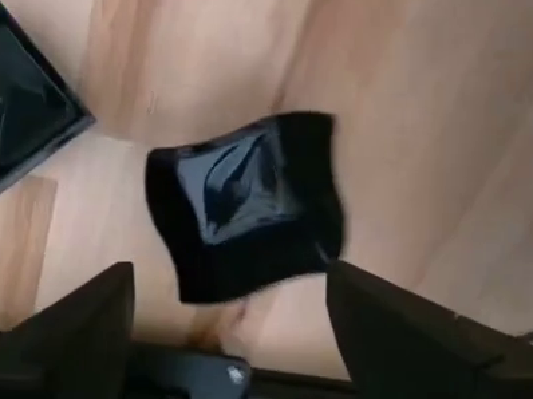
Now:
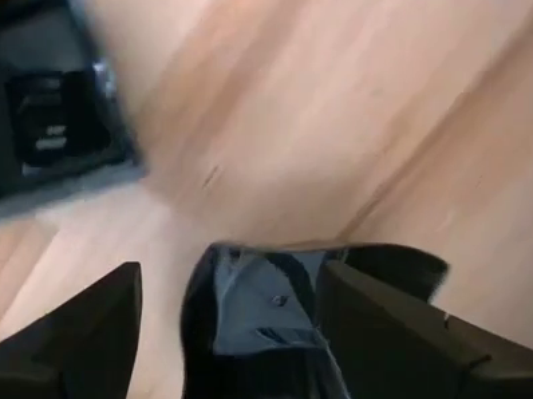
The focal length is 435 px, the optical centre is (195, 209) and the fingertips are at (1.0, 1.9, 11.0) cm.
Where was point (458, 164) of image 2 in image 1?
[340, 34]
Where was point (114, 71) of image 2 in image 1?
[53, 55]
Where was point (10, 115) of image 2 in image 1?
out of view
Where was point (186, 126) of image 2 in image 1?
[117, 76]
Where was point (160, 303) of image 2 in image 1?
[146, 215]
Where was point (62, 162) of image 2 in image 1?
[40, 133]
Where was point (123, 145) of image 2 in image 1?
[74, 107]
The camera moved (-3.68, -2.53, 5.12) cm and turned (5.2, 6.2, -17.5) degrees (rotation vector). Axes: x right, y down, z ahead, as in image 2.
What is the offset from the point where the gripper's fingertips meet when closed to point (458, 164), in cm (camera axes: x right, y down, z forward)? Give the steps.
Same point in image 1: (340, 34)
Lens distortion: small
With the camera's turn undone = (340, 34) rotated by (-5.2, -6.2, 17.5) degrees = (324, 124)
Shift in x = 324 - 458 = -134 px
Pixels from centre = 324 - 195 = 129 px
Depth = (focal length * move right - pixels from centre * move ahead) / shift = (435 * (-3.68) - 129 * 5.12) / (-134) = (-1600.8 - 660.48) / (-134) = -2261.28 / (-134) = 16.9 cm
Right of the camera = (x - centre x) * depth / focal length = (458 - 195) * 16.9 / 435 = 10.2 cm
Down from the camera = (y - centre y) * depth / focal length = (164 - 209) * 16.9 / 435 = -1.7 cm
Offset = (right, down, depth) - fingertips = (10.2, -1.7, 16.9) - (1.0, 1.9, 11.0) = (9.2, -3.6, 5.9) cm
Between the fingers? no
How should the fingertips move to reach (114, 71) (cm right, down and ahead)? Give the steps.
Same point in image 1: (53, 55)
Lens distortion: small
With the camera's turn undone = (53, 55) rotated by (-5.2, -6.2, 17.5) degrees = (53, 51)
Shift in x = 53 - 114 = -61 px
Pixels from centre = 53 - 195 = -142 px
Depth = (focal length * move right - pixels from centre * move ahead) / shift = (435 * (-3.68) - (-142) * 5.12) / (-61) = (-1600.8 - (-727.04)) / (-61) = -873.76 / (-61) = 14.3 cm
Right of the camera = (x - centre x) * depth / focal length = (114 - 195) * 14.3 / 435 = -2.7 cm
Down from the camera = (y - centre y) * depth / focal length = (71 - 209) * 14.3 / 435 = -4.5 cm
Offset = (right, down, depth) - fingertips = (-2.7, -4.5, 14.3) - (1.0, 1.9, 11.0) = (-3.7, -6.4, 3.3) cm
Between the fingers? no
